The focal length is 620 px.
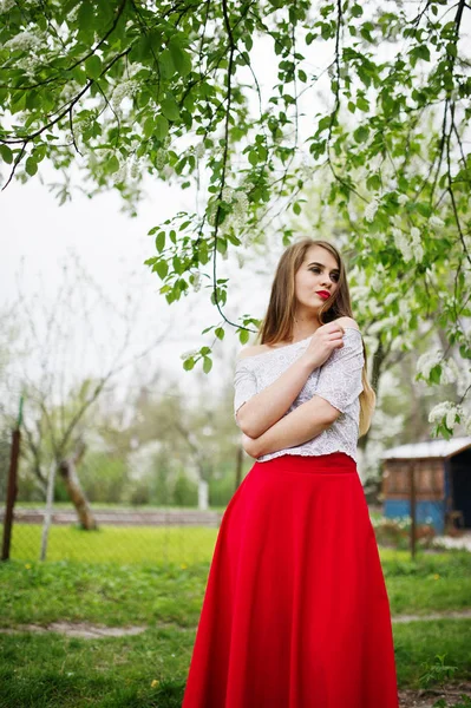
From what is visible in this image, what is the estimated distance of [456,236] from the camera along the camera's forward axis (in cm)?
443

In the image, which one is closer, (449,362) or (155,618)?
(449,362)

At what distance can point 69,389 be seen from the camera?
26.8 feet

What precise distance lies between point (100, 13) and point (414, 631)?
462 cm

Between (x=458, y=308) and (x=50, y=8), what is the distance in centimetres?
268

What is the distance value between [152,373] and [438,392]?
1091 cm

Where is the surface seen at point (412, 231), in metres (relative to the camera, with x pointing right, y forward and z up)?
(0.96, 3.38, 0.66)

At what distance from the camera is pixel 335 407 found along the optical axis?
210cm

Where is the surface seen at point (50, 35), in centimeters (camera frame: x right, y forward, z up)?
(-82, 274, 140)

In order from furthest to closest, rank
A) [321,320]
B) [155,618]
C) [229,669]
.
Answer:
[155,618]
[321,320]
[229,669]

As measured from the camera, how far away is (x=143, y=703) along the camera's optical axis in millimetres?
2939

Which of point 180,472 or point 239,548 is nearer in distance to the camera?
point 239,548

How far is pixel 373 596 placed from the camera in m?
2.07

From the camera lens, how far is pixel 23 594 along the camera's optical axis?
206 inches

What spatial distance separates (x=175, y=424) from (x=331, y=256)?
861 inches

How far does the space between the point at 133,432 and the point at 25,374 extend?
7689mm

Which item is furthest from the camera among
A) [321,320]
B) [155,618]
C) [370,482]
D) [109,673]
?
[370,482]

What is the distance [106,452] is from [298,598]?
288 inches

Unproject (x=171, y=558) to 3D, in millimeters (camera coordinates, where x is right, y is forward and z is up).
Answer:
(-838, 8195, -2693)

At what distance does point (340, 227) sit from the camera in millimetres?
10266

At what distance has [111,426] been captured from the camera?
10.8m

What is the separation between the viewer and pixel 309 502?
2.10 m

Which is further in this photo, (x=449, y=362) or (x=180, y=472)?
(x=180, y=472)
